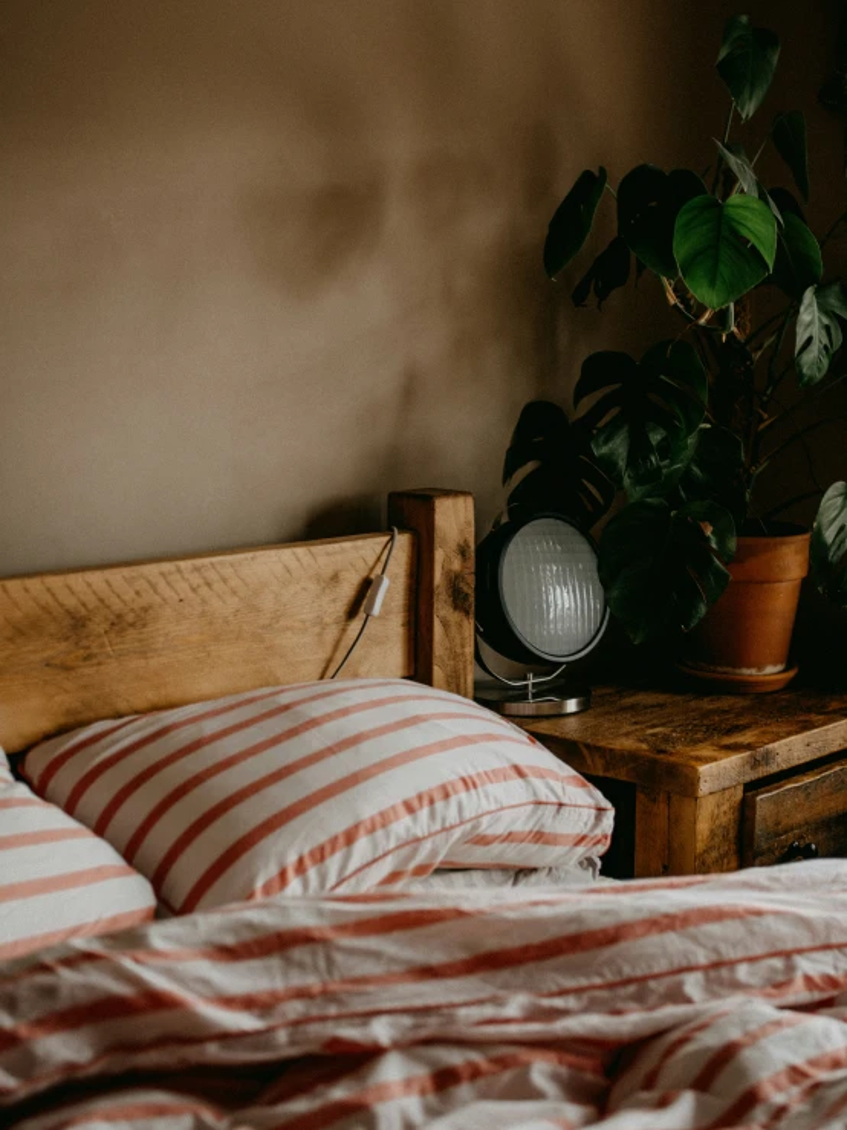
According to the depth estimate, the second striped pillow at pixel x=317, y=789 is 1.87 m from the camera.
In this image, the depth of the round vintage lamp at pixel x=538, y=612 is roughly 2.37 m.
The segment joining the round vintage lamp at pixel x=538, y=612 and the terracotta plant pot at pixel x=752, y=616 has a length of 0.32 m.
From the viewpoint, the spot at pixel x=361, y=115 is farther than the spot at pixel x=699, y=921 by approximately 0.67 m.
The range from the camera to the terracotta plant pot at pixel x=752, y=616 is 2.50 m.
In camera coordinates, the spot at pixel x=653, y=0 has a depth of 2.66 m.
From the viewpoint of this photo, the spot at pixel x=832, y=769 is 2.37 m away.
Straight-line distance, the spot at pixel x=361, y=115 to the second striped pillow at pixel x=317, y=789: 0.90 m.
